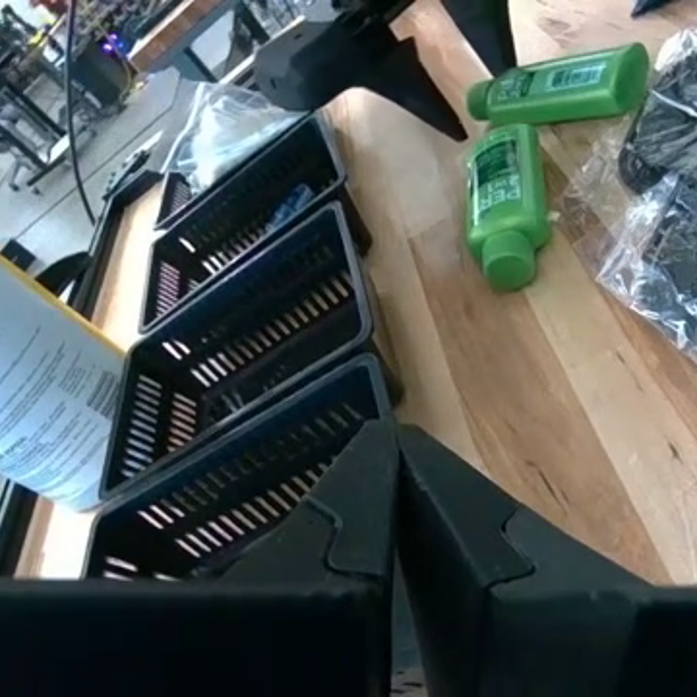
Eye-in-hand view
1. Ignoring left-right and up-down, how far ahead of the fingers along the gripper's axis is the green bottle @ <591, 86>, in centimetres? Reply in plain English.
24.4 cm or so.
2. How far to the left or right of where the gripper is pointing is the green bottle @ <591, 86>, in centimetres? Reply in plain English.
That's 11.6 cm to the right.
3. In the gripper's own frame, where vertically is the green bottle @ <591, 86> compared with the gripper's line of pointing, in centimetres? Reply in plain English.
Offset is 7.5 cm up.
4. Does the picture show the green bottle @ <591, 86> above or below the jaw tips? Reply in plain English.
The green bottle @ <591, 86> appears above the jaw tips in the picture.
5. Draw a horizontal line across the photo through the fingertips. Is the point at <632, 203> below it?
No.
